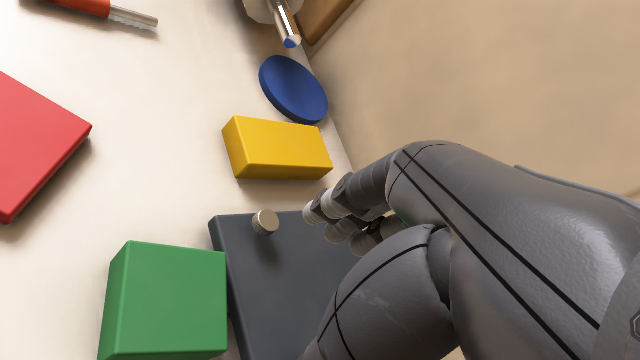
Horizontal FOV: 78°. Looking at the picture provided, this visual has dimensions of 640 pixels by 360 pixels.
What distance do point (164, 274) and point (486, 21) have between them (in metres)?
0.32

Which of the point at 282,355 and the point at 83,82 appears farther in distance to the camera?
the point at 83,82

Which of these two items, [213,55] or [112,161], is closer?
[112,161]

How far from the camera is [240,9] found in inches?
18.22

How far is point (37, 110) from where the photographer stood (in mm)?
242

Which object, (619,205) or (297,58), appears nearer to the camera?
(619,205)

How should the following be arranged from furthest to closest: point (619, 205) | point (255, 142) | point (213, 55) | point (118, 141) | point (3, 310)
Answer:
point (213, 55) → point (255, 142) → point (118, 141) → point (3, 310) → point (619, 205)

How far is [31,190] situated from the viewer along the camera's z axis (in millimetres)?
218

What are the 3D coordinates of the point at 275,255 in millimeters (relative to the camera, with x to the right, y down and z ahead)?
(-33, 56, 291)

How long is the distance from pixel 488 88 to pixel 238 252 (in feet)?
0.81

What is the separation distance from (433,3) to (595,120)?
181 mm

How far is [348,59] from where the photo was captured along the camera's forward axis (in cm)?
45.4

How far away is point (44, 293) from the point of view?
0.21 metres

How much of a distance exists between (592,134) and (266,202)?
256mm

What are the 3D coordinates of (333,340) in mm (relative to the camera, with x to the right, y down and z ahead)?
(3, 34, 83)

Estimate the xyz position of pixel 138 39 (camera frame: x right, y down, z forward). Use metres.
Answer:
(-0.157, -0.121, 0.339)

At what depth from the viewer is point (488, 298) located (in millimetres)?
59

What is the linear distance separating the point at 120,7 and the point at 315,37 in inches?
8.96

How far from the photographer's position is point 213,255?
24.4cm

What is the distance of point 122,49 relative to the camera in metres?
0.32

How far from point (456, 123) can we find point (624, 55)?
0.13m

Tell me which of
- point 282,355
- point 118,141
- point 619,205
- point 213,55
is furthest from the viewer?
point 213,55

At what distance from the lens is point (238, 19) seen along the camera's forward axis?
1.477ft
